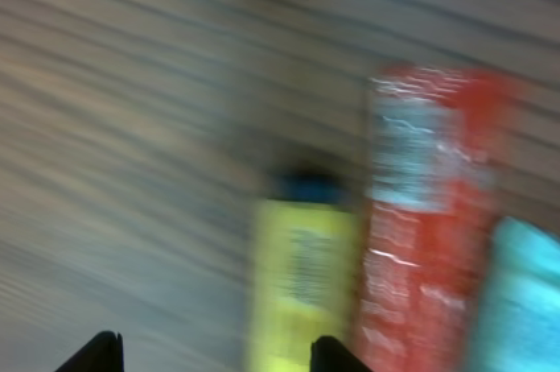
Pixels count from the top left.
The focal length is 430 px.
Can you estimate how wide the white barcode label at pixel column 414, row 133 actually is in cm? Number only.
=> 2.4
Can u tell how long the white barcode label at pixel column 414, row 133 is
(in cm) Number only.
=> 3.7
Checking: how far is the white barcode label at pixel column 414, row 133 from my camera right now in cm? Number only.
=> 13.5
